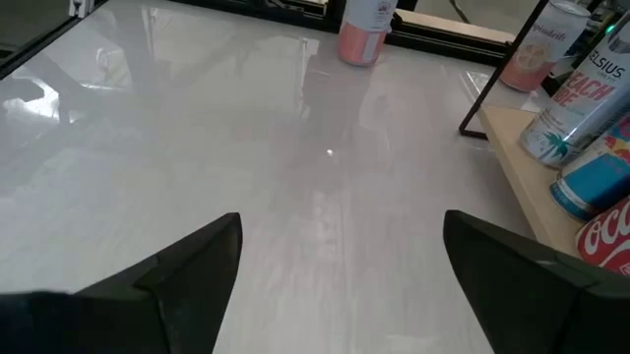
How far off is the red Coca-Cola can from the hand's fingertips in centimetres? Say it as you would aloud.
Twenty-two centimetres.
